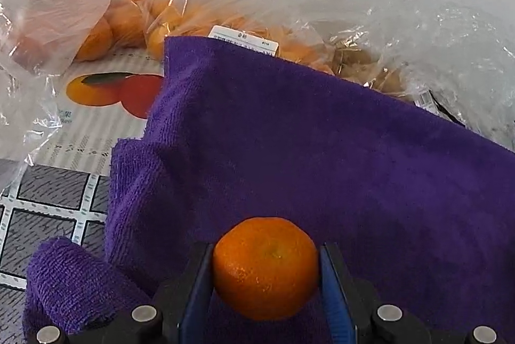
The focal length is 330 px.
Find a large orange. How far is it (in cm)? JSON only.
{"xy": [266, 260], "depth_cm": 10.3}
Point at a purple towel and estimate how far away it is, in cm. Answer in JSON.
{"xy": [429, 210], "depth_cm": 21.5}
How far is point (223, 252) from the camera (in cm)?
10.7
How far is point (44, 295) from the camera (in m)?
0.084
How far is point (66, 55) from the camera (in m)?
0.148
